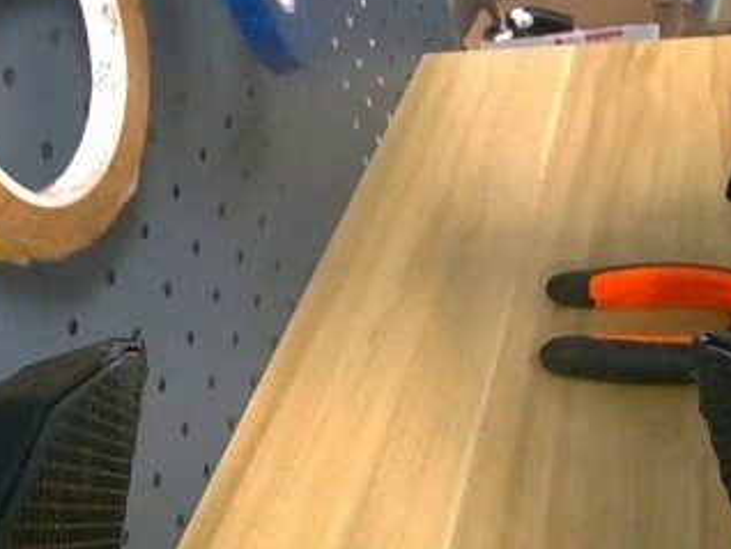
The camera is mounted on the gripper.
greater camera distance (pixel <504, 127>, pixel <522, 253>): Pixel <504, 127>.
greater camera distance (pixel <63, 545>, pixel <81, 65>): Pixel <81, 65>.
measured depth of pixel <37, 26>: 25.5 centimeters.
